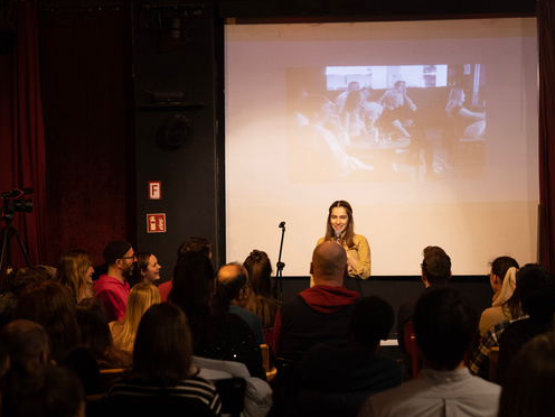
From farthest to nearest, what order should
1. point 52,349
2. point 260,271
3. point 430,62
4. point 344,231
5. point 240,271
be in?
1. point 430,62
2. point 344,231
3. point 260,271
4. point 240,271
5. point 52,349

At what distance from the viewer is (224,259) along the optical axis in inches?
282

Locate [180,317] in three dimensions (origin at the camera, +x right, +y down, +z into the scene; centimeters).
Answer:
(-31, 36, 233)

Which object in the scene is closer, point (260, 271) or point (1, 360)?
point (1, 360)

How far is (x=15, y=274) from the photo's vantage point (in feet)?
14.3

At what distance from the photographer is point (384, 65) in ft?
22.8

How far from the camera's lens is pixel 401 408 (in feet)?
6.11

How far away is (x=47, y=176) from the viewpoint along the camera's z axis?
297 inches

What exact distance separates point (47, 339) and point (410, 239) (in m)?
4.83

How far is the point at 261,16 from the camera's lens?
7039 millimetres

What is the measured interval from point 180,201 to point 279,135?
3.83ft

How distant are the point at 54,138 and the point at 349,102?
3057 mm

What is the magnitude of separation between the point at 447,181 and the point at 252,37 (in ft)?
7.87

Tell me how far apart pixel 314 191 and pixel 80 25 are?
293cm

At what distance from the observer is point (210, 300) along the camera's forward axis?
11.0 ft

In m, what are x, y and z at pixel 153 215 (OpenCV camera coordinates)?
(-1.21, 0.07, 7.11)

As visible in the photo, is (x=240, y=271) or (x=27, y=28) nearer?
(x=240, y=271)

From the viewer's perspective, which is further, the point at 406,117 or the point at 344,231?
the point at 406,117

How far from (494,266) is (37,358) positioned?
2644mm

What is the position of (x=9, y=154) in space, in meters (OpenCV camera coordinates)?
(-2.61, -0.53, 7.20)

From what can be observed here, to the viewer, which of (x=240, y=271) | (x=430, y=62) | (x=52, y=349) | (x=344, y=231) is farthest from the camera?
(x=430, y=62)

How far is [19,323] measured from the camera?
8.33ft

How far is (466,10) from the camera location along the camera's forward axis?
6.86m
